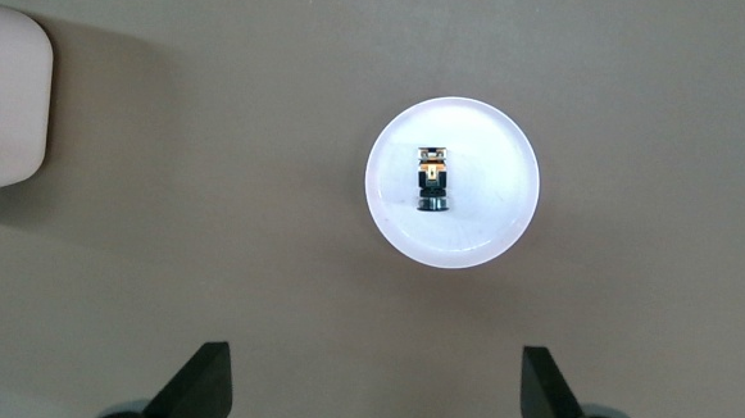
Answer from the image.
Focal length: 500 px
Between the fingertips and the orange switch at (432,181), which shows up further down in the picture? the fingertips
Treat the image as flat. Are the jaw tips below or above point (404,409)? above
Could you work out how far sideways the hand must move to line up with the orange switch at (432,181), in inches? right by 1.3
